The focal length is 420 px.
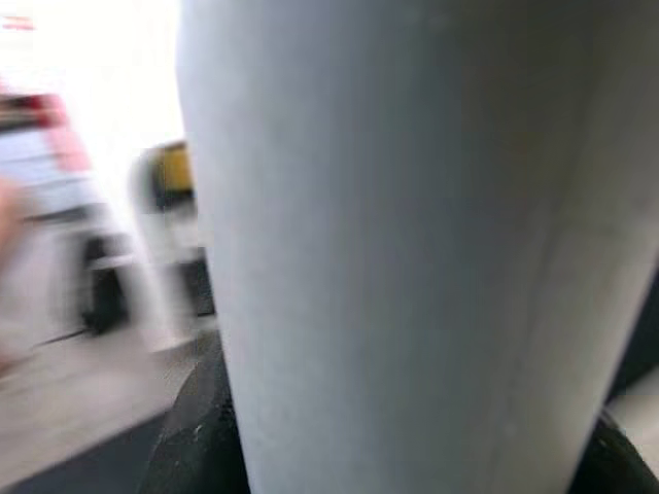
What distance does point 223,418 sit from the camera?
0.062m

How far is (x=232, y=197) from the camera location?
51 mm

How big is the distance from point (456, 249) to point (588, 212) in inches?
0.60

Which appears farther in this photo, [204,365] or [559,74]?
[204,365]

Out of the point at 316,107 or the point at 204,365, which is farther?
the point at 204,365

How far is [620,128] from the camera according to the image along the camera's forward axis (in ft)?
0.140

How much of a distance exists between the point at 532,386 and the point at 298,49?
50 millimetres

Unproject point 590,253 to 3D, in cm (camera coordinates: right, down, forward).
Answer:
(3.1, 0.1, 4.8)

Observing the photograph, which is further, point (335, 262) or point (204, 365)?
point (204, 365)

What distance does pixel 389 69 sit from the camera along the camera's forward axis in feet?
0.132

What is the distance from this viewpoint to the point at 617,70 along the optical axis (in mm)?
40

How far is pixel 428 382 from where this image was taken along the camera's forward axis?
0.174 feet

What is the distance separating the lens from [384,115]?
0.136 ft

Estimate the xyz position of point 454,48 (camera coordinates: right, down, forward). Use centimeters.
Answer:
(1.2, -1.9, 3.9)

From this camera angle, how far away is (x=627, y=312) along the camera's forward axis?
0.056m

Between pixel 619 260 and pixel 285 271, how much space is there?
0.134 feet

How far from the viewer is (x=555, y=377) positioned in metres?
0.055

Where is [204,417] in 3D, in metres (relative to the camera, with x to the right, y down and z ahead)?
(-0.018, 0.026, 0.062)
